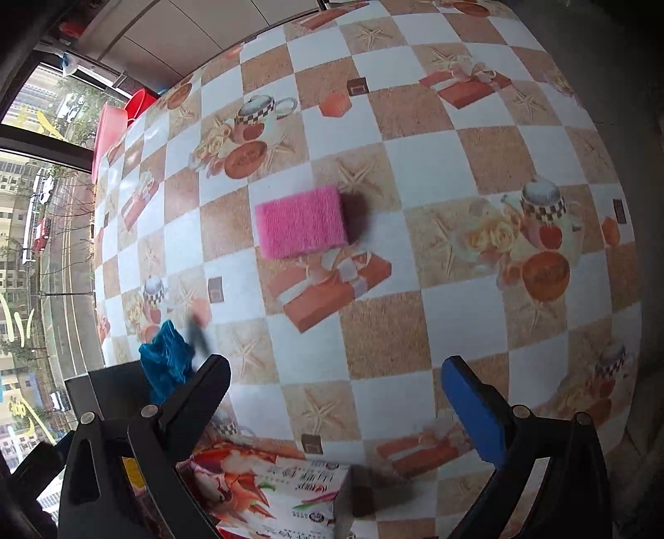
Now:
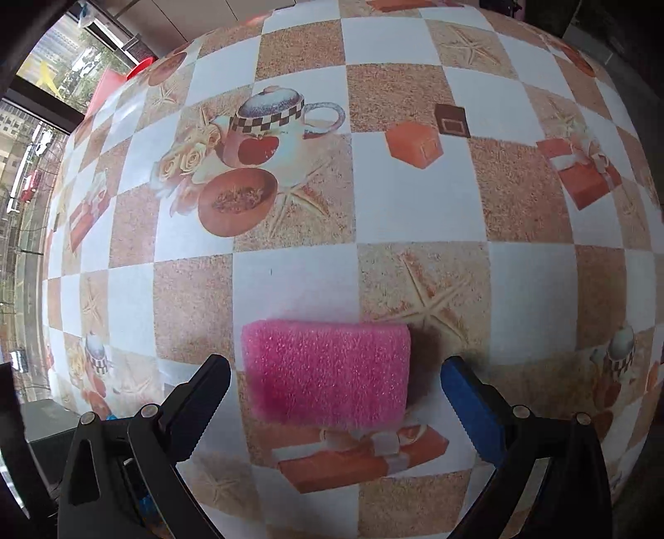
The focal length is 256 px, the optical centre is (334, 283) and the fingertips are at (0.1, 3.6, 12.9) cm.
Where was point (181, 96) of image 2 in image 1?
[197, 112]
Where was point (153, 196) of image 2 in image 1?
[193, 172]
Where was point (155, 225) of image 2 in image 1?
[197, 187]
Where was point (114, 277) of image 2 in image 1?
[169, 228]
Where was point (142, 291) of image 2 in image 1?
[192, 227]
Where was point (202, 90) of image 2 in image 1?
[211, 106]
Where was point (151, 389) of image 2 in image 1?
[198, 289]
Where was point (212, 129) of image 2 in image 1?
[224, 127]
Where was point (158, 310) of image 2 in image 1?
[204, 232]
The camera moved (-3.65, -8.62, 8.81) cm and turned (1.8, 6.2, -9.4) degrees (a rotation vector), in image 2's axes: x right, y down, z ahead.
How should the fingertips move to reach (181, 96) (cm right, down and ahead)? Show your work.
Match in image 1: (197, 112)
Lens distortion: too large to triangulate
Depth by eye ~ 14.2 cm
Right of the camera ~ -12.8 cm
Down from the camera ~ -15.7 cm
From the fingertips = (right, down, depth) - fingertips = (-12.8, -15.7, 14.2) - (0.1, 3.6, 12.9) = (-12.9, -19.3, 1.3) cm
Between the fingers? no
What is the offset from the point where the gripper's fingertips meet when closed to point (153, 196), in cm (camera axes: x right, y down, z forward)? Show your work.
Match in image 1: (193, 172)
Lens distortion: too large to triangulate
Depth by eye ~ 14.1 cm
Right of the camera ~ -12.9 cm
Down from the camera ~ -6.2 cm
From the fingertips = (right, down, depth) - fingertips = (-12.9, -6.2, 14.1) - (0.1, 3.6, 12.9) = (-13.0, -9.8, 1.2) cm
Between the fingers? no
